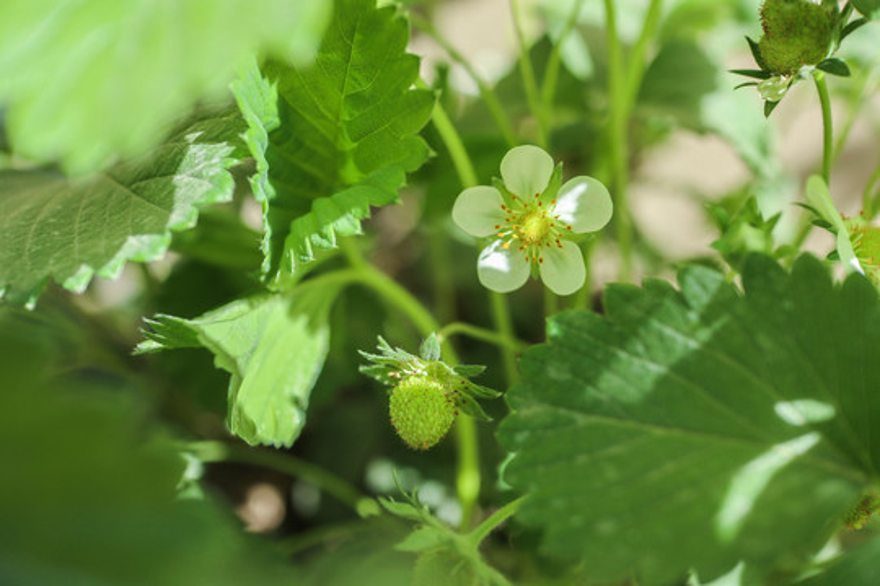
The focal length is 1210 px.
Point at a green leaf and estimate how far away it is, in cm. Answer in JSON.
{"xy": [261, 355], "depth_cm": 19.0}
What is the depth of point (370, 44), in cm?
18.0
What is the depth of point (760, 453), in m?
0.167
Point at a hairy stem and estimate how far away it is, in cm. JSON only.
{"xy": [450, 357], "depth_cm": 20.8}
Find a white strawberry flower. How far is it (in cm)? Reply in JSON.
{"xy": [533, 222], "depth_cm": 19.2}
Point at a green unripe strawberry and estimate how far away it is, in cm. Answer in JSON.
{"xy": [422, 411], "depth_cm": 17.9}
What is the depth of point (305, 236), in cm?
18.1
